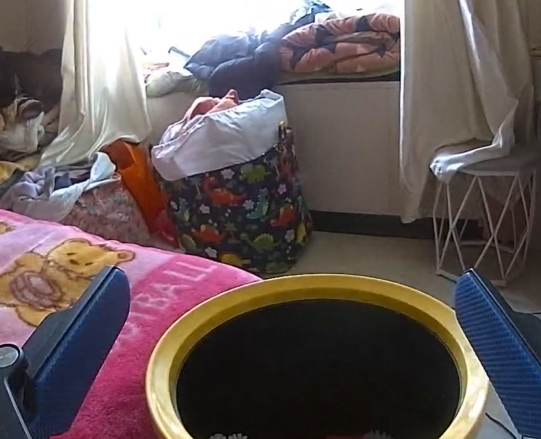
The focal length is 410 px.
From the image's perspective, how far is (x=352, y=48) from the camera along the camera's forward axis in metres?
1.421

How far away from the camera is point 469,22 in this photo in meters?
0.981

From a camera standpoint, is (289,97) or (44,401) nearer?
(44,401)

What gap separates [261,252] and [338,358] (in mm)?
1022

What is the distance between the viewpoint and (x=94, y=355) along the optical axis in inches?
3.87

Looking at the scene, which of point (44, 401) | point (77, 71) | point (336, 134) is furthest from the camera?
point (77, 71)

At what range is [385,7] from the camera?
1413mm

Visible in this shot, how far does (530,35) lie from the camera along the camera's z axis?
108.0 centimetres

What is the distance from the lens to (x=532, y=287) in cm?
111.7

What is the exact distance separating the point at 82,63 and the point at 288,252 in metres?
1.306

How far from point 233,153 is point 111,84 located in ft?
3.178

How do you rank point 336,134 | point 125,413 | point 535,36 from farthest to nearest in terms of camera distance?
point 336,134 → point 535,36 → point 125,413

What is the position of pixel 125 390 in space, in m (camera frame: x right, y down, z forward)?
(-0.131, 0.159, 0.328)

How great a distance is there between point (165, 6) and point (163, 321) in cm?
255.0

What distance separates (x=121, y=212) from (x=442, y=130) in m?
1.304

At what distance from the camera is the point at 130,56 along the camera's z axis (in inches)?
69.26

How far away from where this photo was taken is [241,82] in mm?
1570

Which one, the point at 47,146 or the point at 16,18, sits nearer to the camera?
the point at 47,146

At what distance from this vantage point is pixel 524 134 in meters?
1.095

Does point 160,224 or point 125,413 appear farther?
point 160,224

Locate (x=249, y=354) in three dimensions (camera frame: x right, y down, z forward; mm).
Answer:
(-23, 141, 402)

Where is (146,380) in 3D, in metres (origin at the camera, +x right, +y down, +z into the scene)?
(-0.095, 0.126, 0.284)

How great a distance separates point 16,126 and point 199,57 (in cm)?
96.8
